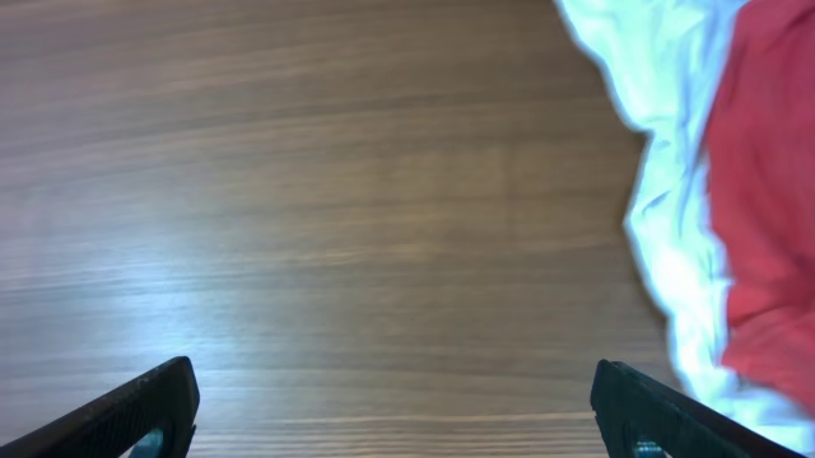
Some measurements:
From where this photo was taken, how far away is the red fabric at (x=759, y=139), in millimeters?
324
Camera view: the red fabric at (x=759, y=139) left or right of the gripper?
right
